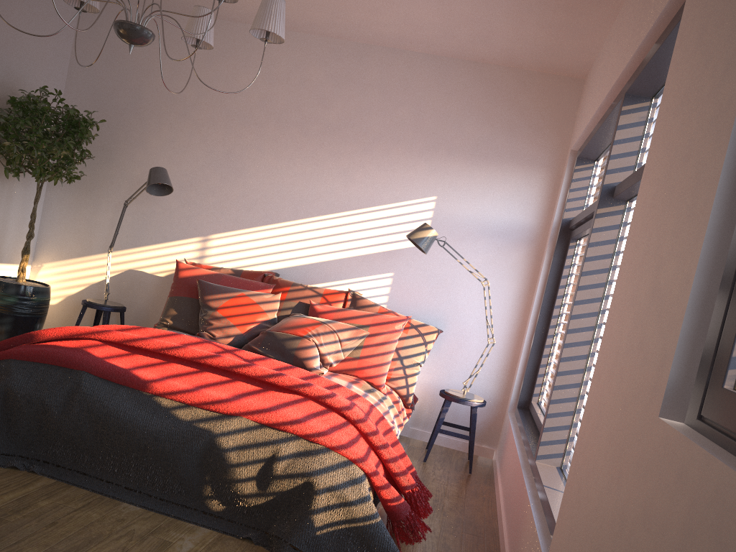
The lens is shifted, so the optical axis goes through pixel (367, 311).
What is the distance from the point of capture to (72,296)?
5.43 meters

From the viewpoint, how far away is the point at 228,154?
16.9 feet

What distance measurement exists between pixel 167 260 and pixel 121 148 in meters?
1.02

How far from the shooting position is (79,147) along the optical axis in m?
4.82

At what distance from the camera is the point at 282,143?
16.7 ft

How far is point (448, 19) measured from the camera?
13.6ft

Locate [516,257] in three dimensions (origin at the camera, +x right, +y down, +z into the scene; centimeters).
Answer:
(112, -40, 480)

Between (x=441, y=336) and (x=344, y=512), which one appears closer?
(x=344, y=512)

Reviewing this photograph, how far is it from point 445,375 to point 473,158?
65.7 inches

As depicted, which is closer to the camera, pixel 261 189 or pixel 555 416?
pixel 555 416

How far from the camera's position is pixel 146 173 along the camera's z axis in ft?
17.3

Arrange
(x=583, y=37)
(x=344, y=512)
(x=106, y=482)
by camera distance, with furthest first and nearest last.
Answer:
(x=583, y=37), (x=106, y=482), (x=344, y=512)

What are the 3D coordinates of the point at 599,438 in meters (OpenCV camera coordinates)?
(0.63, 0.35, 1.74)

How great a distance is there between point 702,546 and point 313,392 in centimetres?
221

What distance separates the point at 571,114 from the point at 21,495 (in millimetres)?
4213

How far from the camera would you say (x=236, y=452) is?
2.75 m

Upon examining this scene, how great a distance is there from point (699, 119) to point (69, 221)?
5150mm

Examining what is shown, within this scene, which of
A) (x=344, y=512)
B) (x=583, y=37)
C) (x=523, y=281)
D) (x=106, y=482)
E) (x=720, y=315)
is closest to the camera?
(x=720, y=315)

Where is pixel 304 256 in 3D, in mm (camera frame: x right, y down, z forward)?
(-507, -431, 5074)

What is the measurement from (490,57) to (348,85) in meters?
1.10

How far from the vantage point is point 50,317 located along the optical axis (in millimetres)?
5474

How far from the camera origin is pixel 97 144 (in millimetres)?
5348

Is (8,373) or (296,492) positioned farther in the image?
(8,373)
